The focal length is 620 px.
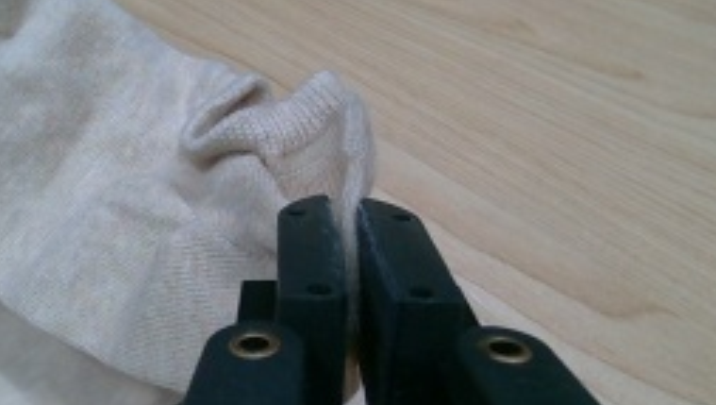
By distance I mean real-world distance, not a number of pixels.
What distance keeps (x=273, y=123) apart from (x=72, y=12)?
7.6 cm

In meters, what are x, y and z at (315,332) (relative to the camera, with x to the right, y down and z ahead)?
(-0.005, 0.016, 0.077)

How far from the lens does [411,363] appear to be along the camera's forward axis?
3.02 inches

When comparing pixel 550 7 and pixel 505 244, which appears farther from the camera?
pixel 550 7

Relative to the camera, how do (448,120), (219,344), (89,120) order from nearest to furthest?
(219,344)
(89,120)
(448,120)

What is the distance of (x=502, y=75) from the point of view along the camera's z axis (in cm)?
24.4

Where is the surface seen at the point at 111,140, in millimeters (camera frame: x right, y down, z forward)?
(-59, -15, 142)

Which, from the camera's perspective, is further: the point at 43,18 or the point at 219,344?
the point at 43,18

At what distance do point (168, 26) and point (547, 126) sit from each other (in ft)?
0.51

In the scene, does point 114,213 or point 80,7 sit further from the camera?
point 80,7

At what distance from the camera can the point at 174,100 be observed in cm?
14.6

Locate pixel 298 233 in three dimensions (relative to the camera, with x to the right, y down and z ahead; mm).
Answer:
(-9, 5, 90)

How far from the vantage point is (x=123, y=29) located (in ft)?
0.52

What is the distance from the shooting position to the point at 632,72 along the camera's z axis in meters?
0.25

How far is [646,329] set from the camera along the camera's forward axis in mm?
173

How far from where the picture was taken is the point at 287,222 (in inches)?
3.66

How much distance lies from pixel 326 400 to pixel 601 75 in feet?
0.68

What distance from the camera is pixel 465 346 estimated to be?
72mm

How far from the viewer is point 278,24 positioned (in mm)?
260

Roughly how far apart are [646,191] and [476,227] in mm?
59

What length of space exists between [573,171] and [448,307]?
0.15m

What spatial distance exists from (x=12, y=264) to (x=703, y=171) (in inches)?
8.26

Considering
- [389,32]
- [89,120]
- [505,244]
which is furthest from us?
[389,32]
